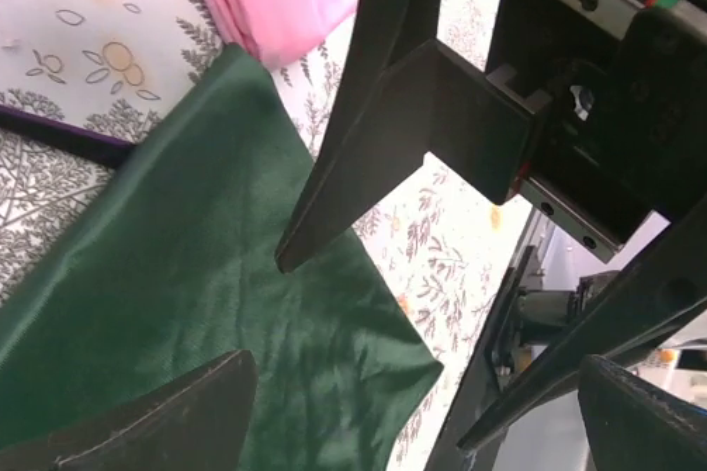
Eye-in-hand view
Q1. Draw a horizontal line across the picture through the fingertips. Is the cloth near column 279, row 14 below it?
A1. no

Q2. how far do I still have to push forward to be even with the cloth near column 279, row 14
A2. 18.3 centimetres

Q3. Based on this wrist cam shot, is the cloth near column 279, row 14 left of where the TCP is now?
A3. yes

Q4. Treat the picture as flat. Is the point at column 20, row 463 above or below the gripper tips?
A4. below

